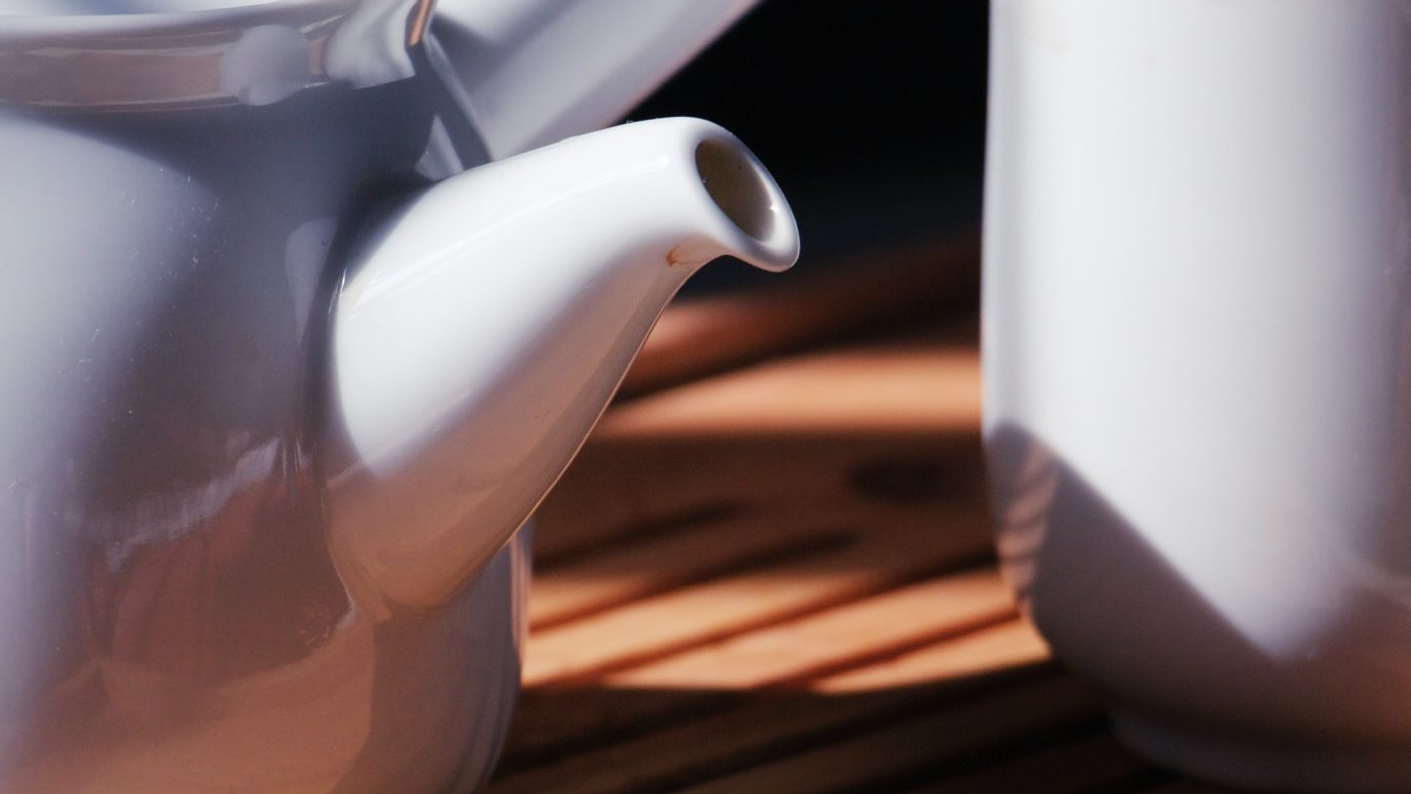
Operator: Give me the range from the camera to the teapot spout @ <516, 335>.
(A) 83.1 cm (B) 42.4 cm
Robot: (B) 42.4 cm
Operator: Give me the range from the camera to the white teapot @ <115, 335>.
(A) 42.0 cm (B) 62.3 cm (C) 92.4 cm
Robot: (A) 42.0 cm
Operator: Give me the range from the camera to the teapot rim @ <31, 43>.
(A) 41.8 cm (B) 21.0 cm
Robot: (A) 41.8 cm
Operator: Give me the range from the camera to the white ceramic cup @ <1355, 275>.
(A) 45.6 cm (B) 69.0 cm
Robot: (A) 45.6 cm
